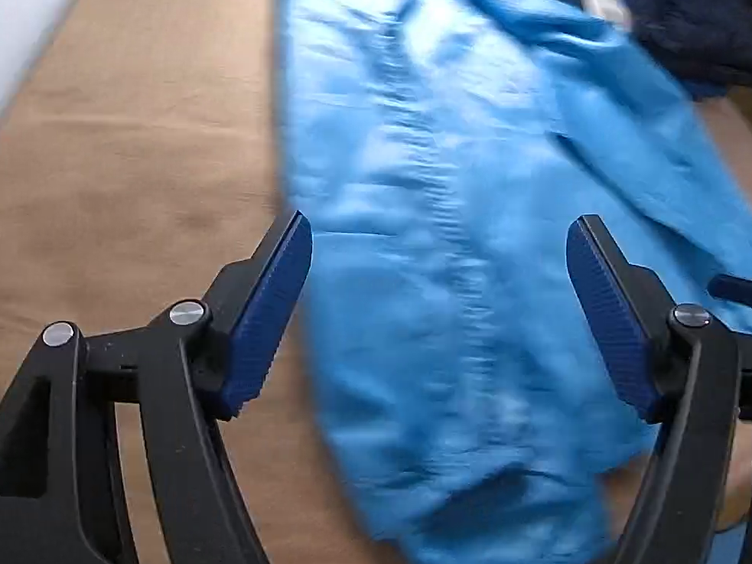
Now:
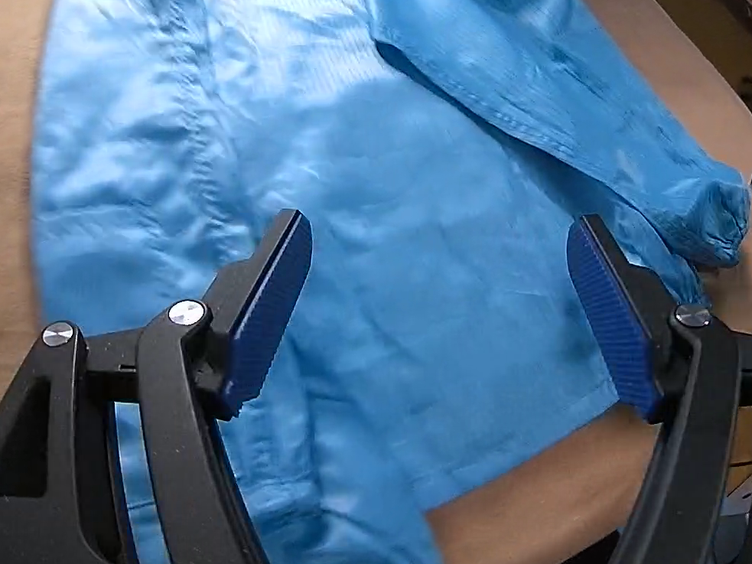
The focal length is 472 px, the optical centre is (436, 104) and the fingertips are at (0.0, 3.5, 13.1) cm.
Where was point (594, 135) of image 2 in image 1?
[704, 222]
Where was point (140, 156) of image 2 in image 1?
[388, 197]
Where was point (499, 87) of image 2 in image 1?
[642, 180]
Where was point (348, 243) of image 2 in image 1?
[549, 281]
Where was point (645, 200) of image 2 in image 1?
[739, 271]
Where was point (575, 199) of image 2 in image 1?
[690, 267]
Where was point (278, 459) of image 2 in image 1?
[508, 431]
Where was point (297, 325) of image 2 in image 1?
[520, 338]
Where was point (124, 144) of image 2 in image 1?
[373, 185]
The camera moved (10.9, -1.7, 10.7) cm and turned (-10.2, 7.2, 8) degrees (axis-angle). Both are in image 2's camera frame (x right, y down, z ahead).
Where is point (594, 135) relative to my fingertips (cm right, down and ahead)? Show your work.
Same point in image 1: (704, 222)
Lens distortion: too large to triangulate
Estimated depth: about 35.5 cm
Right of the camera: about 12.3 cm
Down from the camera: about 2.4 cm
From the fingertips = (right, down, depth) - fingertips = (12.3, 2.4, 35.5) - (0.0, 3.5, 13.1) = (12.3, -1.1, 22.4) cm
Between the fingers? no
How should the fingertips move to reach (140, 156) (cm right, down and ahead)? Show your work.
Same point in image 1: (388, 197)
Lens distortion: too large to triangulate
Estimated depth: about 24.9 cm
Right of the camera: about -18.3 cm
Down from the camera: about 3.3 cm
From the fingertips = (right, down, depth) - fingertips = (-18.3, 3.3, 24.9) - (0.0, 3.5, 13.1) = (-18.3, -0.2, 11.8) cm
Between the fingers? no
